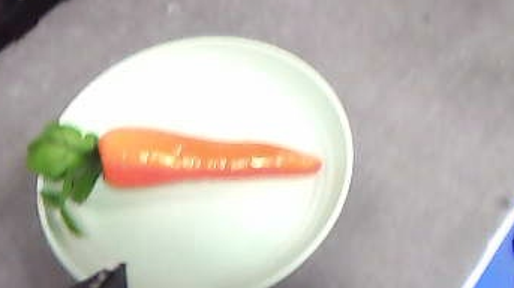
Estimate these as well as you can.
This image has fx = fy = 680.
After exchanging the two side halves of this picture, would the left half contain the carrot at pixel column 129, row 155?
no

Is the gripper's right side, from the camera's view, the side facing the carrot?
no

